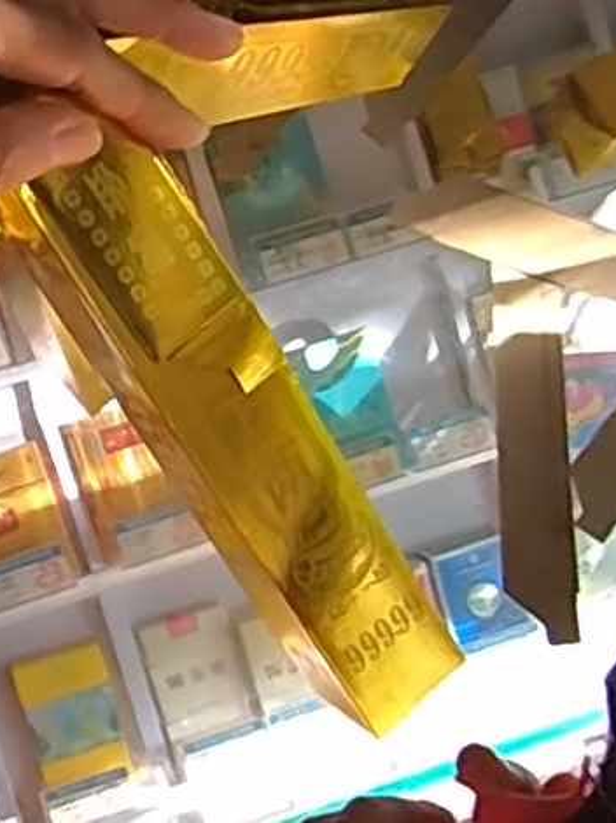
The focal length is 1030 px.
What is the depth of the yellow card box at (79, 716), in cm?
64.0
